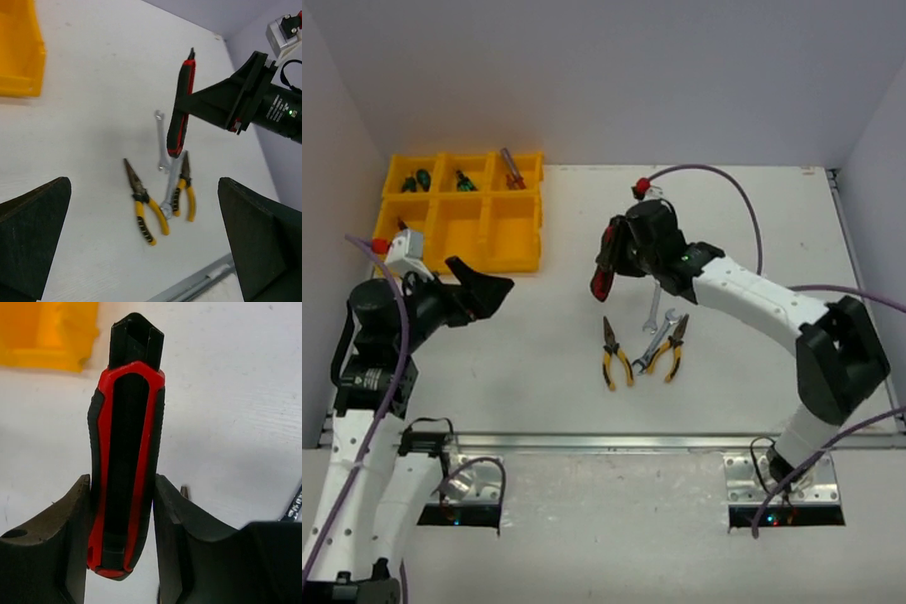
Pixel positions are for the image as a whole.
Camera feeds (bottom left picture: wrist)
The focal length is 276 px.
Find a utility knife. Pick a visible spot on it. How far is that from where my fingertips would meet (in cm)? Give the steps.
Where the fingertips would meet: pixel (121, 481), depth ≈ 14.9 cm
Utility knife: pixel (129, 415), depth ≈ 12.3 cm
Ahead = object depth - fingertip depth = 12.3 - 14.9 = -2.6 cm
Right of the fingertips ≈ 0.4 cm
Down from the fingertips ≈ -3.3 cm
Straight-line distance = sqrt(ahead^2 + right^2 + down^2) = sqrt((-2.6)^2 + 0.4^2 + (-3.3)^2) = 4.2 cm
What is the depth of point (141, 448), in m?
0.13
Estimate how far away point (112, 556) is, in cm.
14.1
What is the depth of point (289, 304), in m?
0.26
